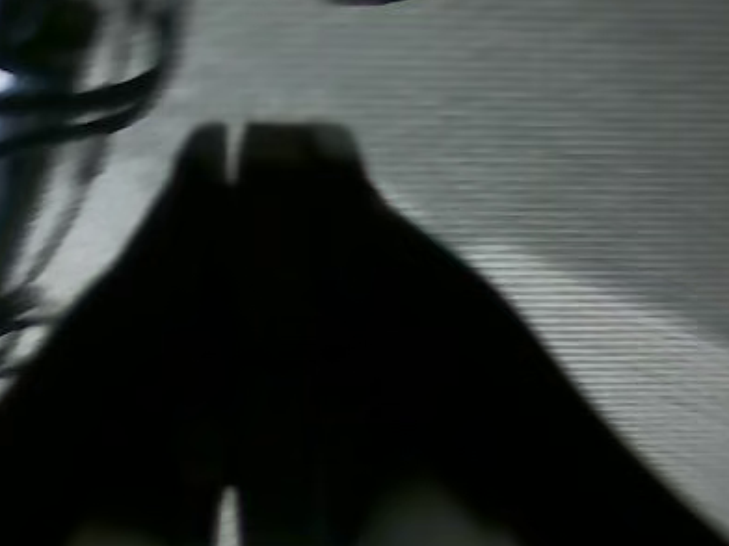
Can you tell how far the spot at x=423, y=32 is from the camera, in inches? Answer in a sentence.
In camera coordinates, the spot at x=423, y=32 has a depth of 16.7 in.
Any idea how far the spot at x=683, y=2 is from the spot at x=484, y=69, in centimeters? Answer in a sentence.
Taking depth into account, the spot at x=683, y=2 and the spot at x=484, y=69 are 8.4 cm apart.
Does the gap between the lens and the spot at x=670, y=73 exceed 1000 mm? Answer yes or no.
no
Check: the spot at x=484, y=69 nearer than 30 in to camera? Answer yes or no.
yes
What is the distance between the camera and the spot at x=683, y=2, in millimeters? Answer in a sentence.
The estimated depth of the spot at x=683, y=2 from the camera is 425 mm.
